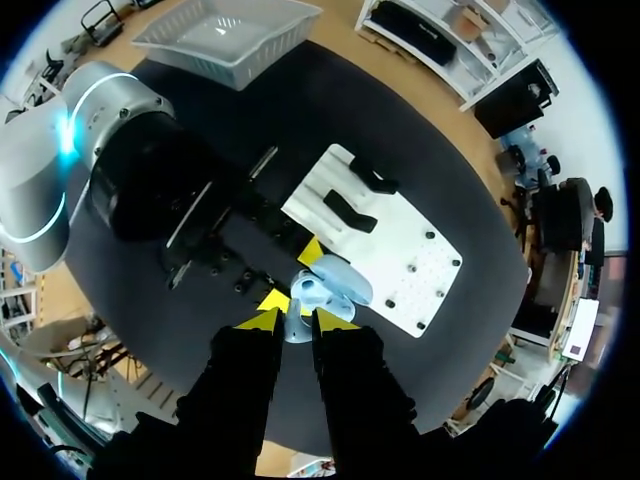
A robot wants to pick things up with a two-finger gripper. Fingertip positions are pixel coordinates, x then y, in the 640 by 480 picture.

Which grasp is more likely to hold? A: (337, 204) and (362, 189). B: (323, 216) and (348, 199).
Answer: B

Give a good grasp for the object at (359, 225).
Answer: [[335, 226], [354, 200]]

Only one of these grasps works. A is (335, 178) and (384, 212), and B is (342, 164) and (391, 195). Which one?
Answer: B

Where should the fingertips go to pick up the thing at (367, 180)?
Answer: [[361, 191], [375, 168]]

